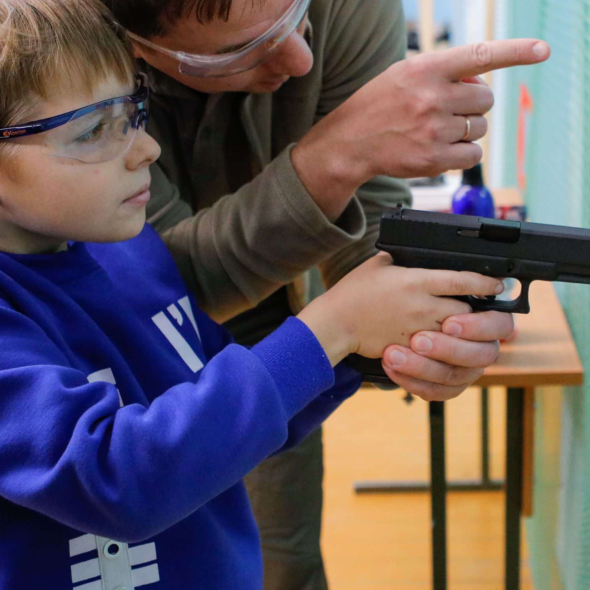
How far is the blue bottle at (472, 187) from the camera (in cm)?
156.6
